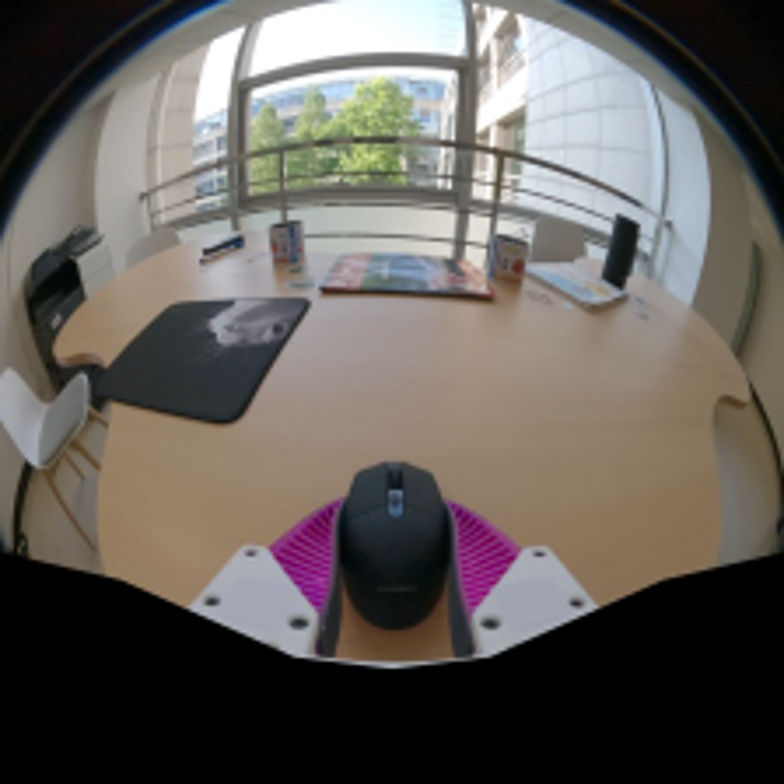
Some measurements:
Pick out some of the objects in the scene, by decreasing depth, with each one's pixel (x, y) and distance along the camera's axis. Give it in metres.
white chair: [554, 239], 1.224 m
white book: [572, 281], 0.560 m
black rectangular speaker: [624, 232], 0.536 m
printed mug: [288, 239], 0.527 m
printed mug: [509, 260], 0.489 m
black mouse pad: [204, 362], 0.314 m

